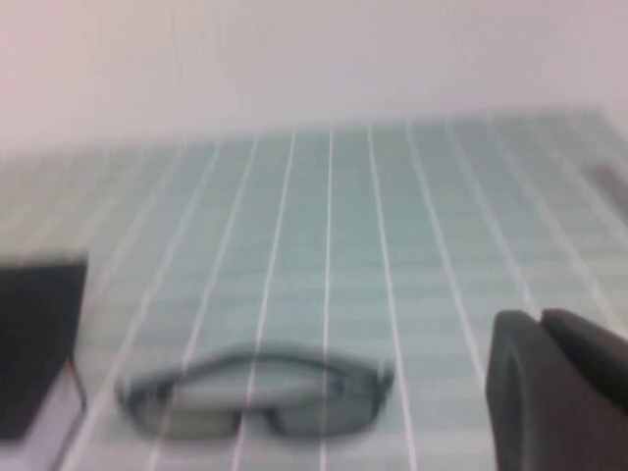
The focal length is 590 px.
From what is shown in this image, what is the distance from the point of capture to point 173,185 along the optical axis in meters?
0.637

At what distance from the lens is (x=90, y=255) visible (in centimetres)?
52.3

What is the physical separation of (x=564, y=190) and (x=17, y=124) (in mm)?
675

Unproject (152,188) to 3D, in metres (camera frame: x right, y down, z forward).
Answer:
(-0.164, -0.057, 0.634)

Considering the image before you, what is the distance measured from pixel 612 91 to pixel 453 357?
0.523m

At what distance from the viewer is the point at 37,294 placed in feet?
1.278

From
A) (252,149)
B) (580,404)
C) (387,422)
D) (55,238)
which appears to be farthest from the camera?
(252,149)

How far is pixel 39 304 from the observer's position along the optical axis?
0.383 m

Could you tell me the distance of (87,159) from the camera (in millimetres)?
728

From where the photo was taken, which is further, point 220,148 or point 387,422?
point 220,148

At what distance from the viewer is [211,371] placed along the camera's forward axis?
1.247ft

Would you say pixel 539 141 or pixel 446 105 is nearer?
pixel 539 141

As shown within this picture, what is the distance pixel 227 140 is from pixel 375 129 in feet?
0.611

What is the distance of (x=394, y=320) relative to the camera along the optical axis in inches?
16.04

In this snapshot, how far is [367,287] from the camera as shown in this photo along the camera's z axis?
17.41 inches

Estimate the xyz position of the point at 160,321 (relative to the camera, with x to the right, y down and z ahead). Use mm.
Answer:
(-105, 58, 431)

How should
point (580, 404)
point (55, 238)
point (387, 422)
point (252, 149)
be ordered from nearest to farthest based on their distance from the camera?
1. point (580, 404)
2. point (387, 422)
3. point (55, 238)
4. point (252, 149)

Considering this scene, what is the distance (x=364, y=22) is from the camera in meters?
0.702

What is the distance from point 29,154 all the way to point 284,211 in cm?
39.5

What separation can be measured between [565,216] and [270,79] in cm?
40.0

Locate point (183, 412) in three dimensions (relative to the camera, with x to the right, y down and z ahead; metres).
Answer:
(-0.072, 0.101, 0.351)

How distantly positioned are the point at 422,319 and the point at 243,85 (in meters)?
0.454

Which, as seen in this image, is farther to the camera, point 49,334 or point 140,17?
point 140,17
